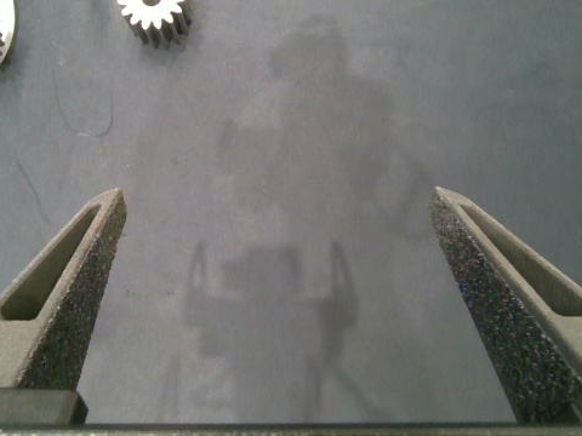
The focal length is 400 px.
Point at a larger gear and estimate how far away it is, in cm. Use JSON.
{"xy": [158, 18], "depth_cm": 29.0}
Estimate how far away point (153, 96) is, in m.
0.32
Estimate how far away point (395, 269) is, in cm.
30.6
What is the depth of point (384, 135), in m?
0.31
